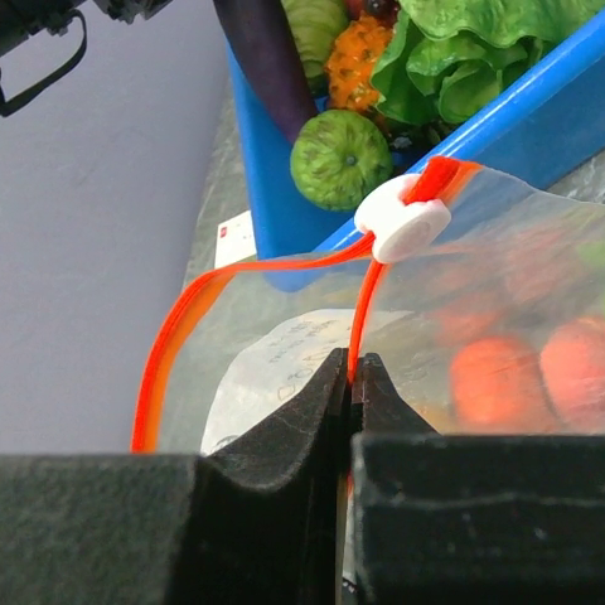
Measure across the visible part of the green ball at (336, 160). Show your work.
Actual size: about 7.2 cm
Endpoints: (303, 194), (373, 124)
Size in the image = sqrt((373 - 303)^2 + (194 - 124)^2) = 99 px
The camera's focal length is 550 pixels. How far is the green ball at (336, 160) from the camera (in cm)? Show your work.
Depth = focal length * actual size / size in the image = 550 * 7.2 / 99 = 40.0 cm
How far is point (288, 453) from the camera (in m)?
0.081
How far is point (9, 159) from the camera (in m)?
0.620
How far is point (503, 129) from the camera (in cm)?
27.8
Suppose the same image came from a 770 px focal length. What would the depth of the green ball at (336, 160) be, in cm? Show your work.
Depth = focal length * actual size / size in the image = 770 * 7.2 / 99 = 56.0 cm
